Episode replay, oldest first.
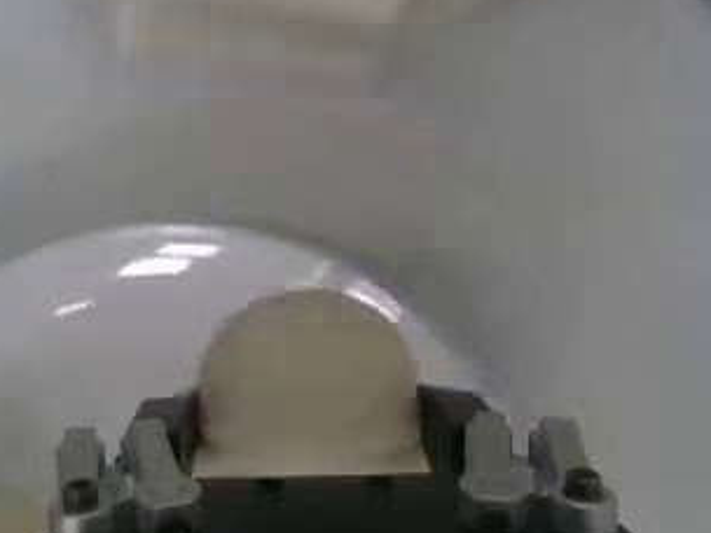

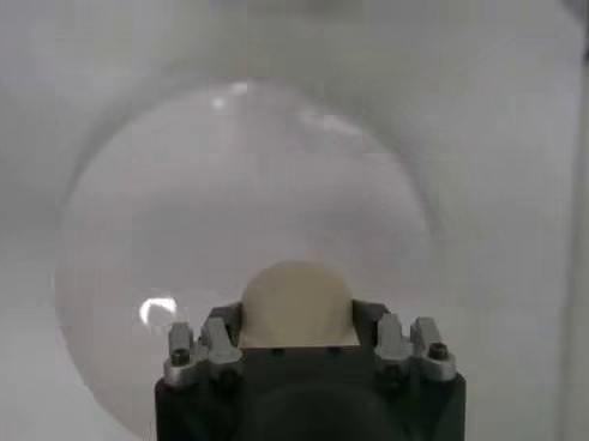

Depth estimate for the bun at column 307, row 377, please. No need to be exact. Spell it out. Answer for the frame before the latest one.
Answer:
two hundred thirty-three millimetres
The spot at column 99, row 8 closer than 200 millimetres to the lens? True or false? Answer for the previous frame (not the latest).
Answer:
false
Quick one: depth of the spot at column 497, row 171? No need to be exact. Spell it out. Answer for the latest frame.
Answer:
three hundred seventy-three millimetres
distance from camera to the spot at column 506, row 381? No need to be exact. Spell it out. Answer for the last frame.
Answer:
three hundred sixty-eight millimetres
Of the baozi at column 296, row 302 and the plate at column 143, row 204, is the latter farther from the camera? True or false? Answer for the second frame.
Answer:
true
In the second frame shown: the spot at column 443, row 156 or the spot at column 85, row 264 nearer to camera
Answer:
the spot at column 85, row 264
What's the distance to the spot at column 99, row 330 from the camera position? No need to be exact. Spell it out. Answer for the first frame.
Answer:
three hundred twenty-nine millimetres
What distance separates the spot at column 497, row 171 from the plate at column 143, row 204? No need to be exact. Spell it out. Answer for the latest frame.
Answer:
three hundred twenty-one millimetres
